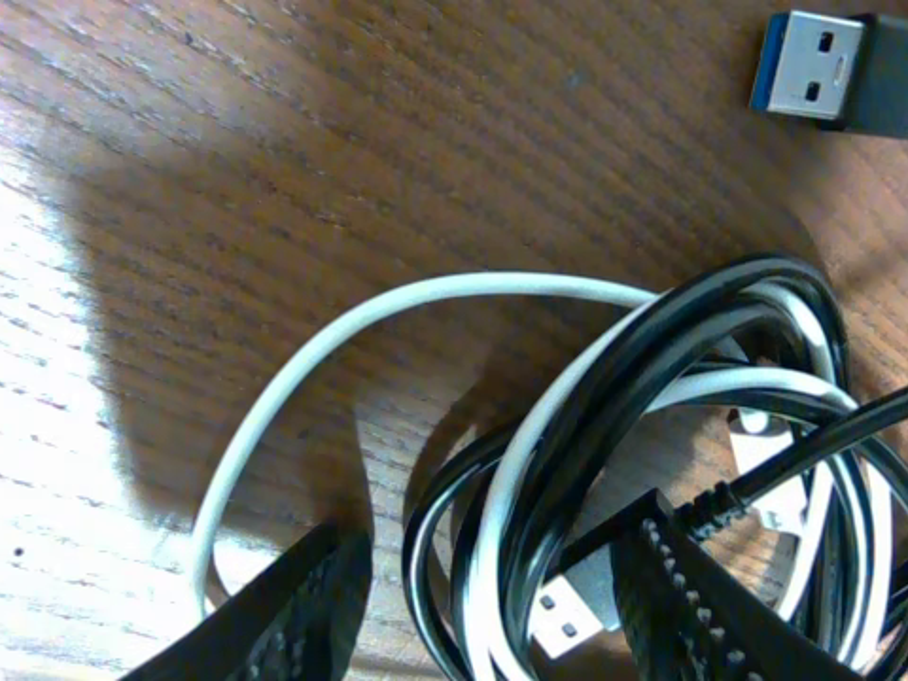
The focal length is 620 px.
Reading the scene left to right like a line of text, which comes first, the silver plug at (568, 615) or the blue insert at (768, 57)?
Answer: the silver plug
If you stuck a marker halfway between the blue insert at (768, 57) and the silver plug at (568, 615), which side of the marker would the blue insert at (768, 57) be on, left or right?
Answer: right
